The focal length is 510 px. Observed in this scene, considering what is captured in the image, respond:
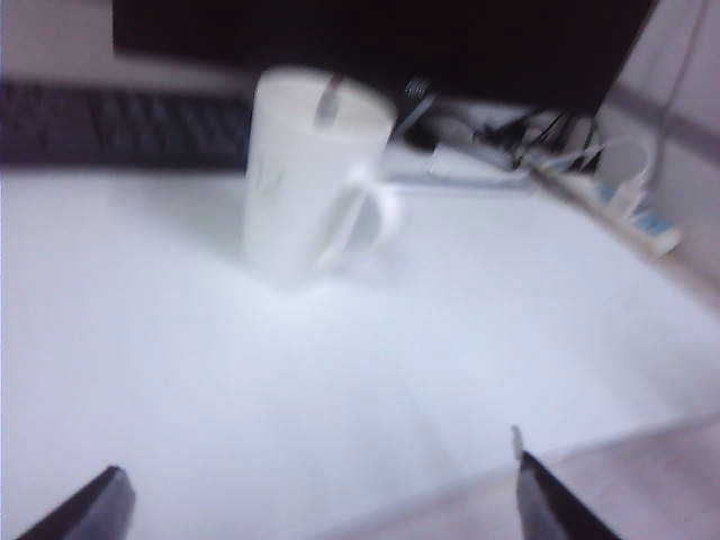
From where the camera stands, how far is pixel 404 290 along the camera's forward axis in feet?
1.255

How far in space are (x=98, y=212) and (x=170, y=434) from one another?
0.190 meters

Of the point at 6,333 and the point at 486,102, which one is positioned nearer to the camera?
the point at 6,333

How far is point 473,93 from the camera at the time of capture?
54.7cm

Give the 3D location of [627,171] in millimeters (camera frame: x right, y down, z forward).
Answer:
(404, -157, 805)

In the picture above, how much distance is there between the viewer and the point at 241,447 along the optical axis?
0.242 metres

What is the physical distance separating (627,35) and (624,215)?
0.232 metres

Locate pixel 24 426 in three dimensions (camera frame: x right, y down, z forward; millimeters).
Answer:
(-149, 67, 221)

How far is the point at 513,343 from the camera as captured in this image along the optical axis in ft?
1.206

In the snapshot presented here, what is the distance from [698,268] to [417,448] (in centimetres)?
63.4

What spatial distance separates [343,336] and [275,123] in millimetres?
135

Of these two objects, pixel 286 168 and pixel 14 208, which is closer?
pixel 286 168

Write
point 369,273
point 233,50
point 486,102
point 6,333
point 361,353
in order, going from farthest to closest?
point 486,102 > point 233,50 > point 369,273 > point 361,353 > point 6,333

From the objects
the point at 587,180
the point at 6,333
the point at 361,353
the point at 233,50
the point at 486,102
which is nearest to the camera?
the point at 6,333

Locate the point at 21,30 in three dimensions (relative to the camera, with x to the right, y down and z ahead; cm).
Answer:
(-34.3, -23.8, 50.2)

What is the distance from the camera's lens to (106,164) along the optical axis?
392 millimetres

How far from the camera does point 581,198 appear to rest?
0.619m

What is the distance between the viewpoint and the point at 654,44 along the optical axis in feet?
2.483

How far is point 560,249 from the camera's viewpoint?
51.4 centimetres

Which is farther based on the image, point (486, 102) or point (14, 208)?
point (486, 102)

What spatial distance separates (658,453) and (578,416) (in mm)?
54

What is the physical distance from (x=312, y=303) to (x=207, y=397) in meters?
0.102

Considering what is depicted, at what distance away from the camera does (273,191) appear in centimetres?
30.2
